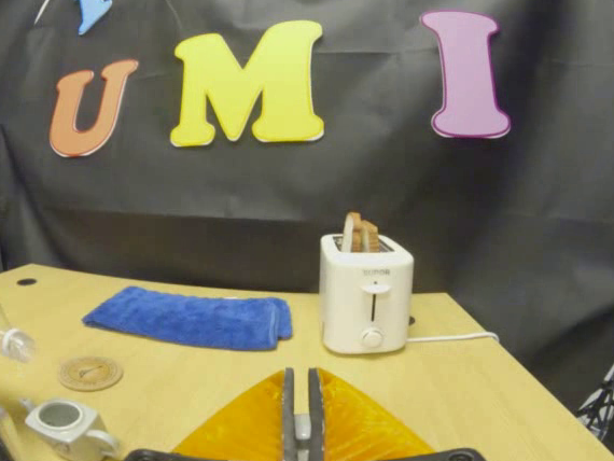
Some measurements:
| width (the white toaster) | 5 in |
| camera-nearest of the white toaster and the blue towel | the white toaster |
